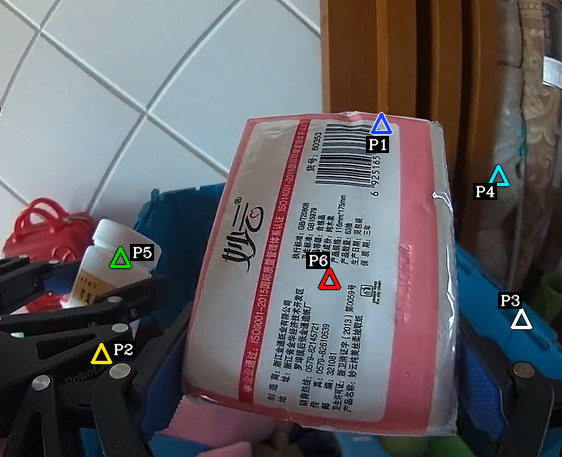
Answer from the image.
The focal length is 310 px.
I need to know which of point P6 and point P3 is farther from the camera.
Point P3 is the farther one.
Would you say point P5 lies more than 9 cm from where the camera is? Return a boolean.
True
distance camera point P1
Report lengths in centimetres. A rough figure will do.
The depth is 11 cm.
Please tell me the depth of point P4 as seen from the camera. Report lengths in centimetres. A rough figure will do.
About 76 cm.
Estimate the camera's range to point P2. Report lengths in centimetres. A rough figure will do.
I'd estimate 9 cm.
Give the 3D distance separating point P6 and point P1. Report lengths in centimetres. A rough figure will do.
Close to 6 cm.
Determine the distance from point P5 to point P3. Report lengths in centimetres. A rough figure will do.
Looks like 29 cm.
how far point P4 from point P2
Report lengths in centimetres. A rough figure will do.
They're about 99 cm apart.
